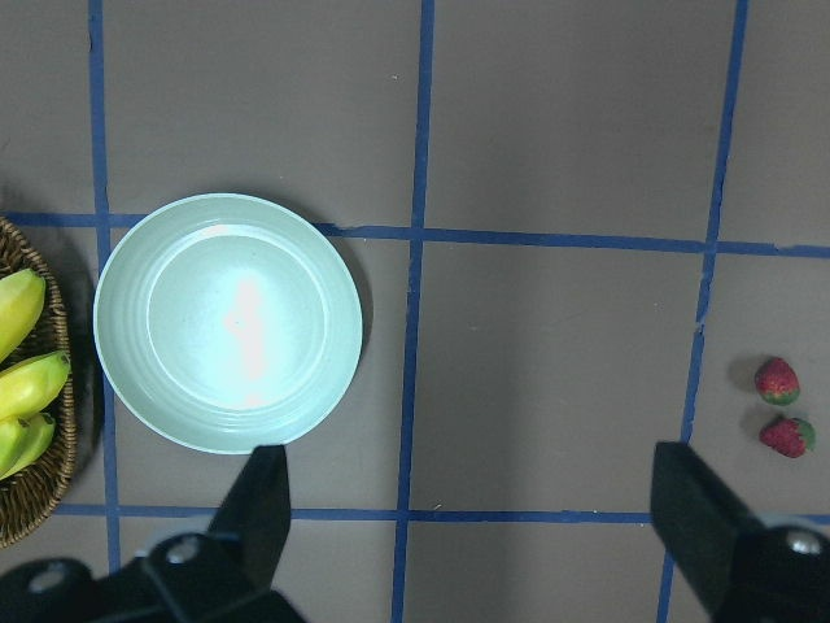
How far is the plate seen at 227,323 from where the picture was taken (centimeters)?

46.7 cm

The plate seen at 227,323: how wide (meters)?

0.194 m

